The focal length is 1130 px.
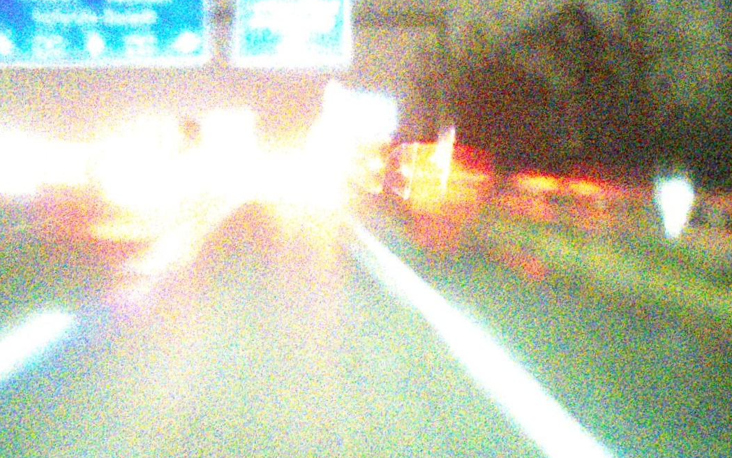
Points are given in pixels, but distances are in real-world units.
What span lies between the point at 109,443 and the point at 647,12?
3178 cm

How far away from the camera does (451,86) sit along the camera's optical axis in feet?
152

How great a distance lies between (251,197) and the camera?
151 ft

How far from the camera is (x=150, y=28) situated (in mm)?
45233

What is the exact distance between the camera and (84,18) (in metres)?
45.0

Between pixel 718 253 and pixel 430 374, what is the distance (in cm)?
769

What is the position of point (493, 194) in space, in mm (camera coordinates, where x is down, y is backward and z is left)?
(-837, -28627, -3211)

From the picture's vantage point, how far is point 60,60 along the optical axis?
45066mm

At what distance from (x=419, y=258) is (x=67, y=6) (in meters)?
31.9

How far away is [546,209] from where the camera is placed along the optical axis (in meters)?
21.4

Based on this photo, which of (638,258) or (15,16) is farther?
(15,16)

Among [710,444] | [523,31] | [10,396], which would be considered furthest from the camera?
[523,31]

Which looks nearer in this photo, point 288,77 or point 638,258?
point 638,258

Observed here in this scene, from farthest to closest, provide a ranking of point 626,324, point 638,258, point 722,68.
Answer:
point 722,68, point 638,258, point 626,324

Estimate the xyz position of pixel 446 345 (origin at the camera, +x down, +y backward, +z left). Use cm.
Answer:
(94, -970, -68)

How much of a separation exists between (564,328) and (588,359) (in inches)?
66.9

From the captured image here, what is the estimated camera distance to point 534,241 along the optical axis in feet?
68.9

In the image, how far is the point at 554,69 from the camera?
126ft

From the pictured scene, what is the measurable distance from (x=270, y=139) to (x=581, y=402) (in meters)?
39.2

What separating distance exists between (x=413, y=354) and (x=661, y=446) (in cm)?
311

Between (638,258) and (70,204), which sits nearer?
(638,258)

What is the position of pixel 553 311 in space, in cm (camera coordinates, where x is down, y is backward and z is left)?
(81, -1181, -193)

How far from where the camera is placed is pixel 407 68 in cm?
4593
